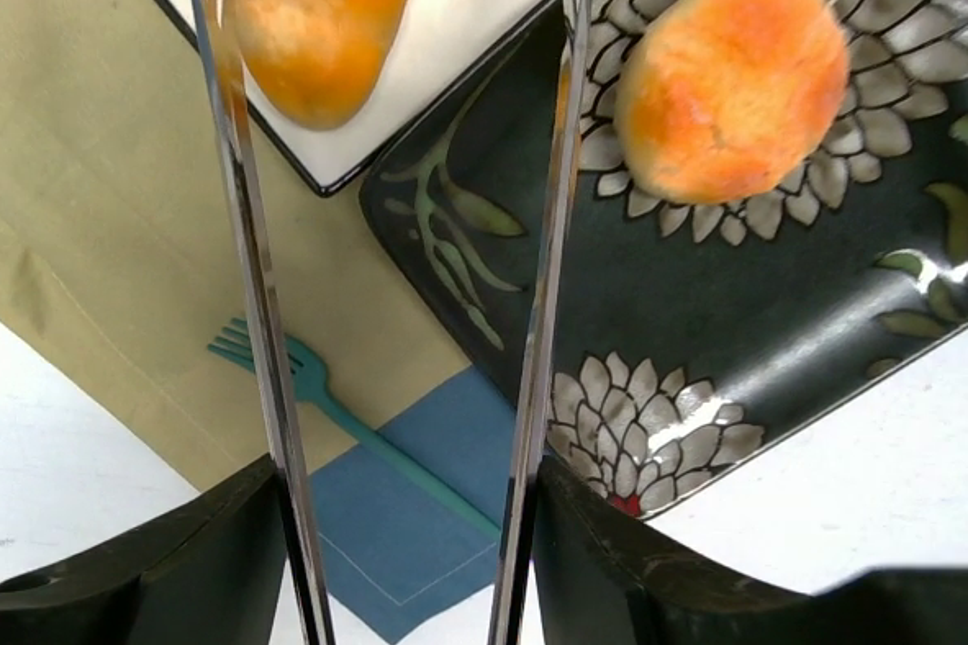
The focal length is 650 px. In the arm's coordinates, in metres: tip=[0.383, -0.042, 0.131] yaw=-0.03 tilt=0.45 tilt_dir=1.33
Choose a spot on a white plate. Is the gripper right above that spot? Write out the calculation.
White plate: pixel (447, 59)
Spot straight below the gripper: (391, 313)
Error right in the image ≈ 0.019 m
Error up in the image ≈ 0.088 m
Image right, in the arm's axes = (cos(yaw), sin(yaw)) = (cos(-0.03), sin(-0.03)) = (1.000, -0.030)
Image up, in the arm's axes = (-sin(yaw), cos(yaw)) = (0.030, 1.000)
Move = error right * image right + error up * image up = 0.019 * (1.000, -0.030) + 0.088 * (0.030, 1.000) = (0.022, 0.087) m
Goal = tip + move = (0.383, -0.042) + (0.022, 0.087) = (0.405, 0.045) m
Distance to move = sqrt(0.022^2 + 0.087^2) = 0.090 m
Lined up (within 0.02 m)? 0.090 >= 0.02, so no
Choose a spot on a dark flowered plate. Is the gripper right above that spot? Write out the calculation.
Dark flowered plate: pixel (690, 406)
Spot straight below the gripper: (391, 313)
Error right in the image ≈ 0.125 m
Error up in the image ≈ -0.042 m
Image right, in the arm's axes = (cos(yaw), sin(yaw)) = (cos(-0.03), sin(-0.03)) = (1.000, -0.030)
Image up, in the arm's axes = (-sin(yaw), cos(yaw)) = (0.030, 1.000)
Move = error right * image right + error up * image up = 0.125 * (1.000, -0.030) + (-0.042) * (0.030, 1.000) = (0.124, -0.046) m
Goal = tip + move = (0.383, -0.042) + (0.124, -0.046) = (0.507, -0.088) m
Distance to move = sqrt(0.124^2 + (-0.046)^2) = 0.132 m
Lined up (within 0.02 m)? 0.132 >= 0.02, so no
